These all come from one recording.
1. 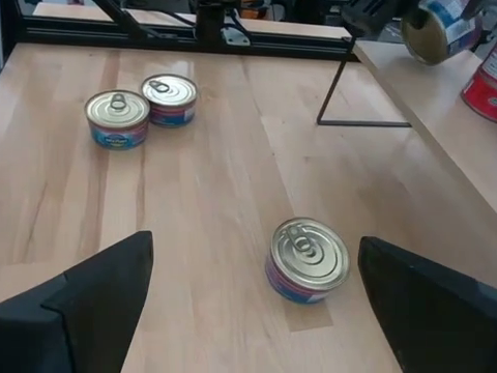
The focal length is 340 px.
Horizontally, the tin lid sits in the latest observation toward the left.
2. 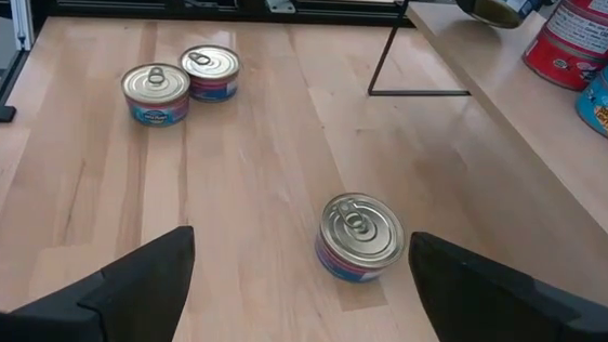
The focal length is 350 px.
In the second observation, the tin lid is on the left.
